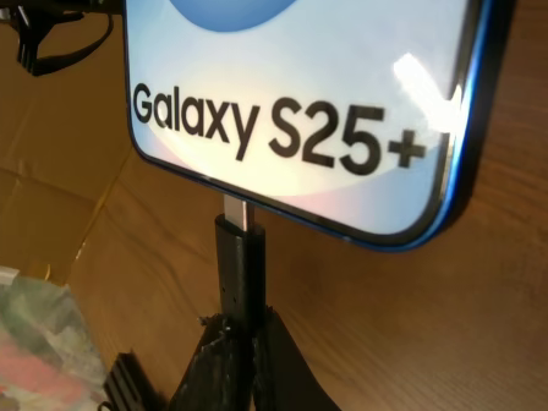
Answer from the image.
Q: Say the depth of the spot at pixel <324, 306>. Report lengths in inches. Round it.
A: 16 in
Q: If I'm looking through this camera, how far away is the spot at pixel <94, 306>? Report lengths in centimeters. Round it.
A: 74 cm
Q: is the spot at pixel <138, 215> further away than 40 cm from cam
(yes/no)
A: yes
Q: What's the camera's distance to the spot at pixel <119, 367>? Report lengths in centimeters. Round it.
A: 58 cm
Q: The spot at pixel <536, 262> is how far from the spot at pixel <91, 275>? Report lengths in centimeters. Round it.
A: 75 cm
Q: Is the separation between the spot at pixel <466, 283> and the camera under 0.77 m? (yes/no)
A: yes
